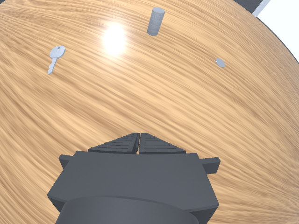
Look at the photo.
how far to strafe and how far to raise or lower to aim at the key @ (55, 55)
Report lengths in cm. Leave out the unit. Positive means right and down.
-11.9, -9.1
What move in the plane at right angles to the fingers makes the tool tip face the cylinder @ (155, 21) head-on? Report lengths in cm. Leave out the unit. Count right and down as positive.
+1.8, -13.3
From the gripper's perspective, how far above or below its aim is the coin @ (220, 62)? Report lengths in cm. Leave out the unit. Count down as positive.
-7.8
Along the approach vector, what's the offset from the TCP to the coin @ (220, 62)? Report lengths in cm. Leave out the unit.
10.0
